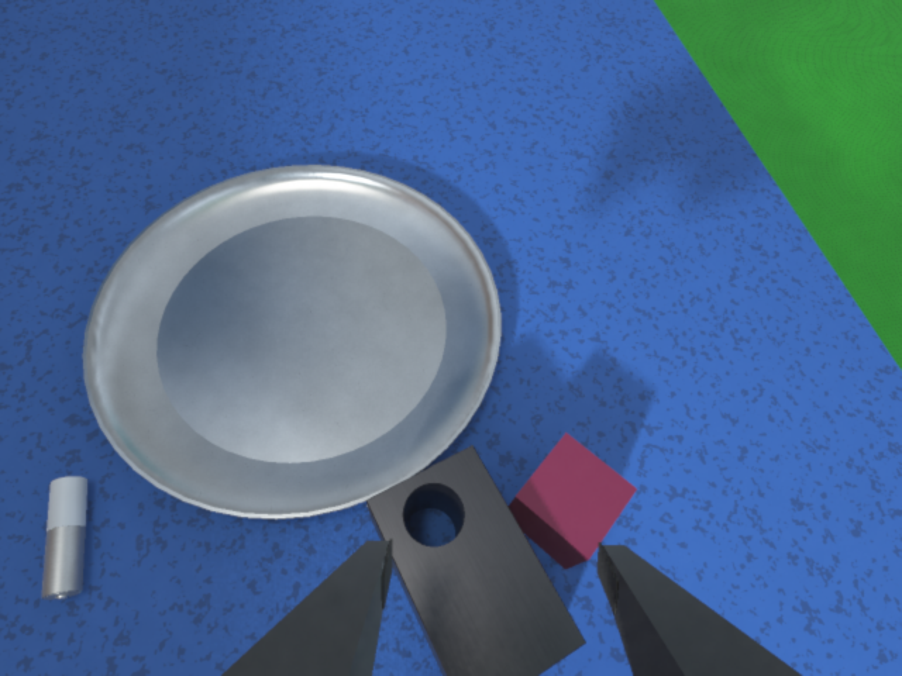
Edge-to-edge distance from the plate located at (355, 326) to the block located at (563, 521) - 4 centimetres
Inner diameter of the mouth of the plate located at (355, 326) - 21 centimetres
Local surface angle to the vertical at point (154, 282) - 75 degrees
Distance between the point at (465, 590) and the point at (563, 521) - 5 centimetres
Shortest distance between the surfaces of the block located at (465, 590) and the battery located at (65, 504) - 13 centimetres
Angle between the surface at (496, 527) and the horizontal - 0 degrees
